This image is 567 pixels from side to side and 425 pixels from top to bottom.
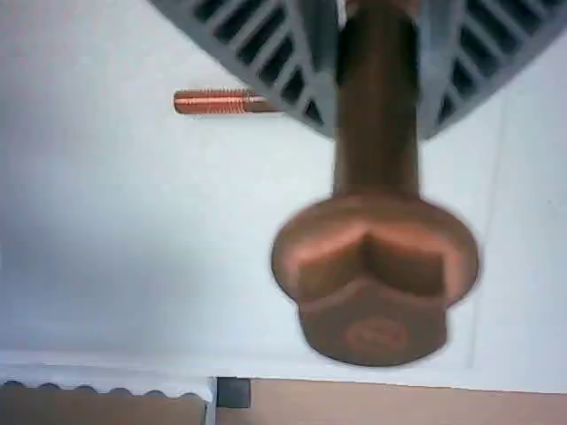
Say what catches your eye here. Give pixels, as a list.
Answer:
- bolt [375,266]

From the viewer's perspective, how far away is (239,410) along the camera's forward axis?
0.27 metres
